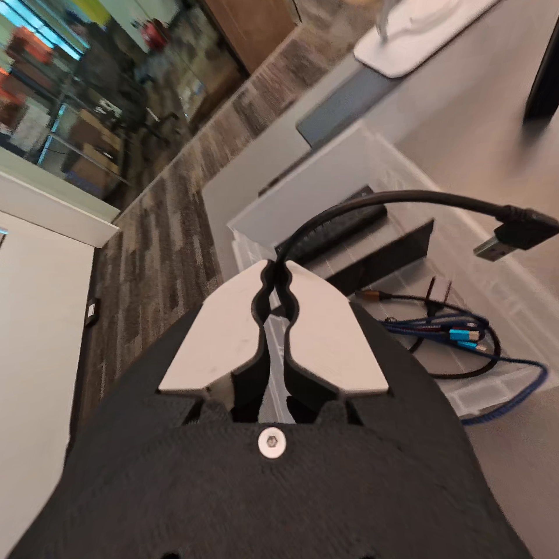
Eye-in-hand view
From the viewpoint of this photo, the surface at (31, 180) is 2374 millimetres away.
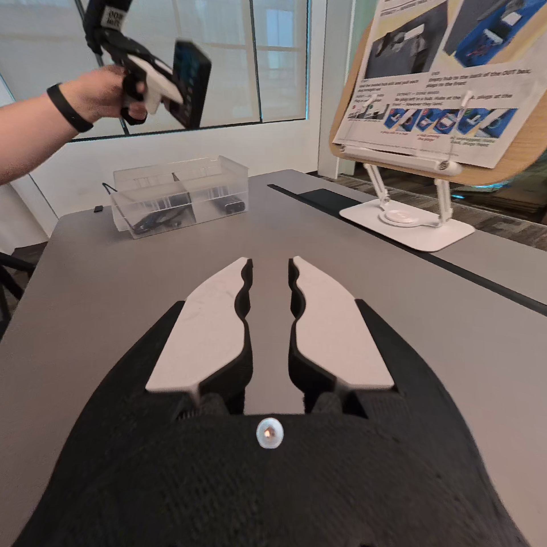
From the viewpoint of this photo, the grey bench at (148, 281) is 367 millimetres away.
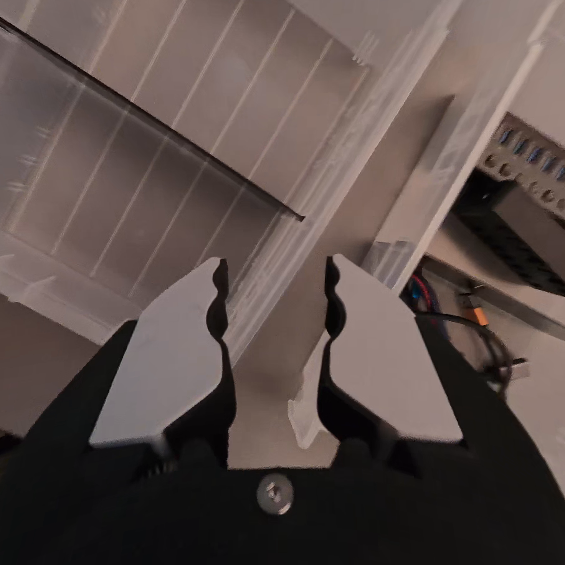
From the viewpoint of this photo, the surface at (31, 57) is 199 millimetres away.
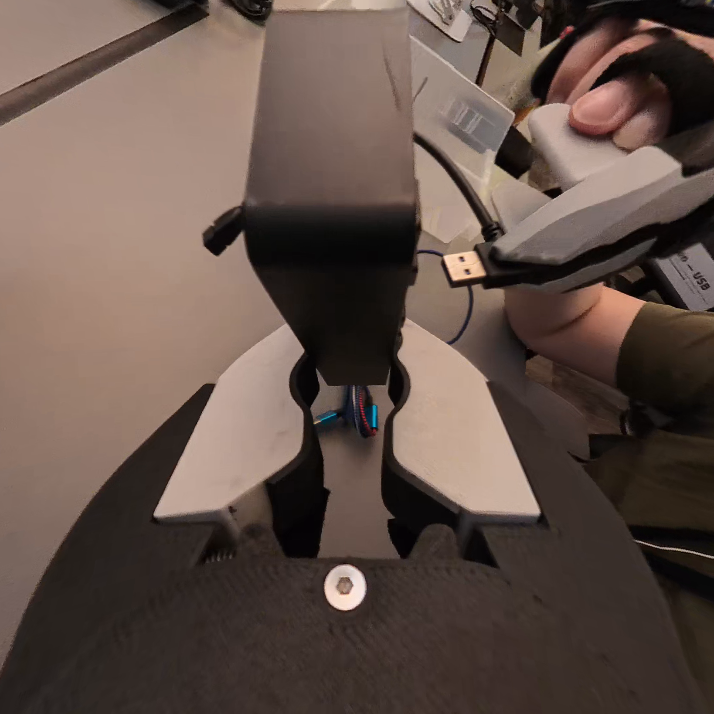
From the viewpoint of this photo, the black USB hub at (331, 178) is 47 millimetres away.
